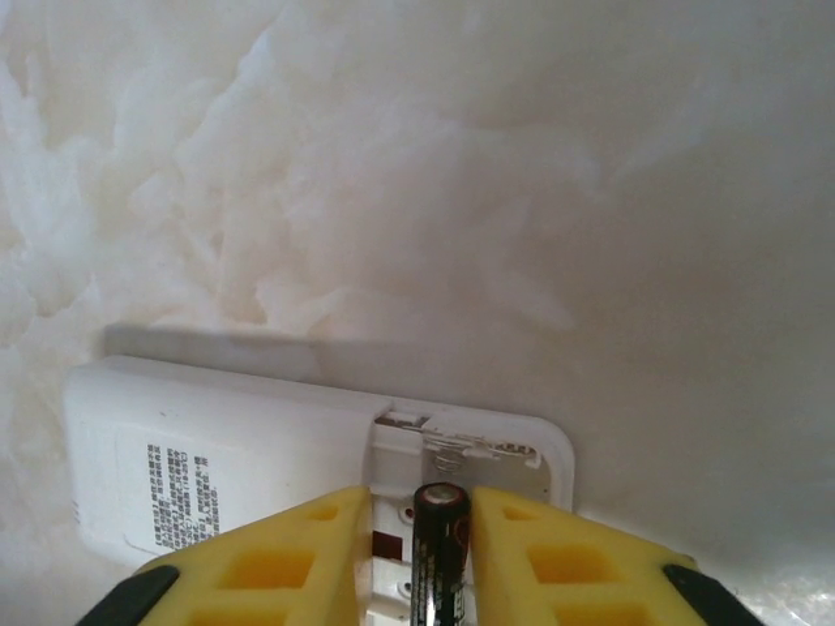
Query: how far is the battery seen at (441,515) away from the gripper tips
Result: 0.7 centimeters.
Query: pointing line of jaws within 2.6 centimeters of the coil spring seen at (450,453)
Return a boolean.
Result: True
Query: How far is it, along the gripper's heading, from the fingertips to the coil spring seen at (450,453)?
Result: 0.6 centimeters.
